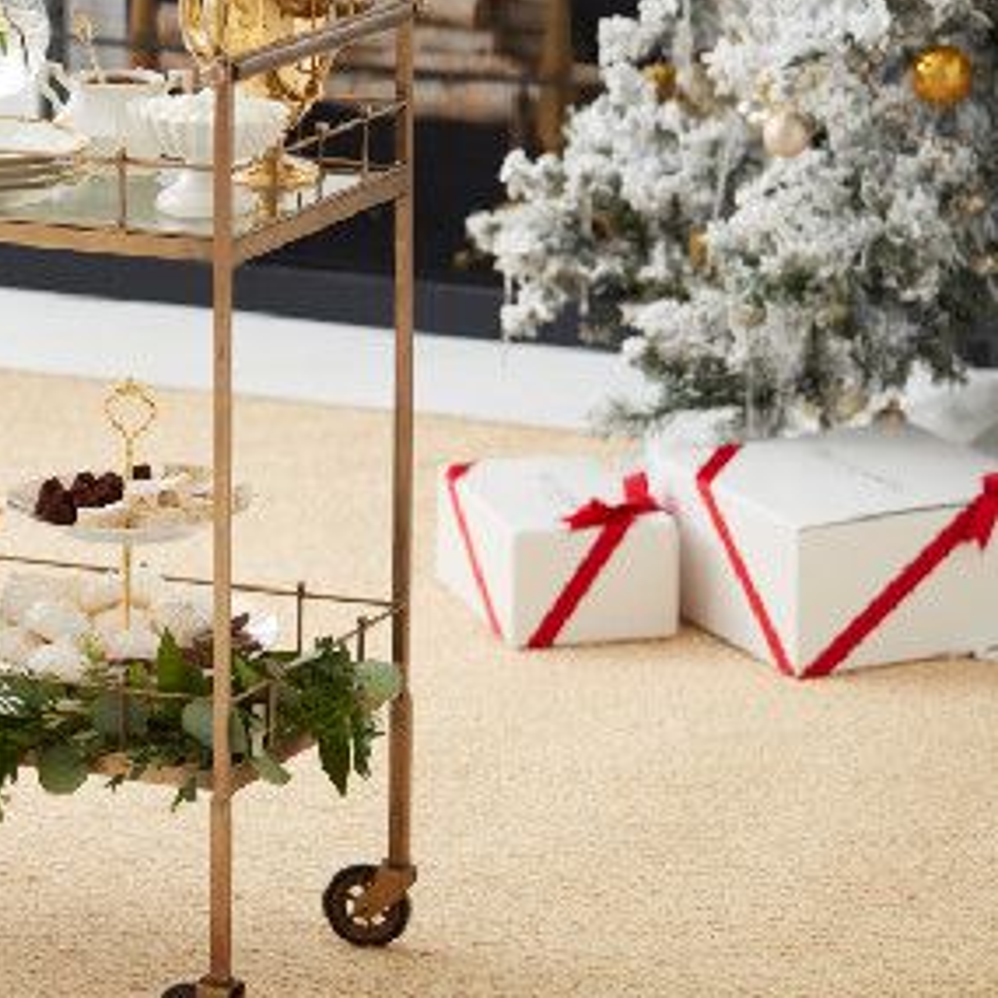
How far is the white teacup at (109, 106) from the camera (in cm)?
448.8
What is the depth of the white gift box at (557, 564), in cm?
557.9
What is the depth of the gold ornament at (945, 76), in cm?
566.8
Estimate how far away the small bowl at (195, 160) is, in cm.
419.1
